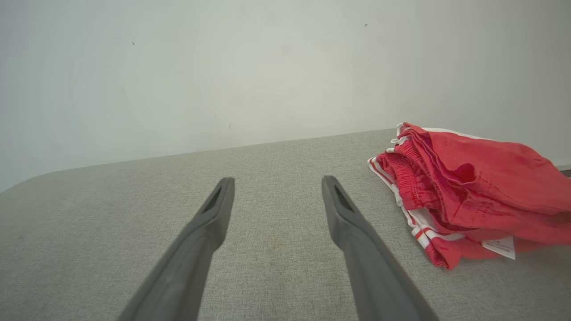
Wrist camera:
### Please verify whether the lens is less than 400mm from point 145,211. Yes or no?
yes

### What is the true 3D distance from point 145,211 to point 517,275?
roughly 408mm

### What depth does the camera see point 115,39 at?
Maybe 526mm.

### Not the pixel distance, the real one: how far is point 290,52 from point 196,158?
About 339mm apart.

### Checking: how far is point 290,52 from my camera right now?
Estimated at 539mm.

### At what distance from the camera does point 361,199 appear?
That's 270mm.

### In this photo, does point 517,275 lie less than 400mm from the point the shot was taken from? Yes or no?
yes

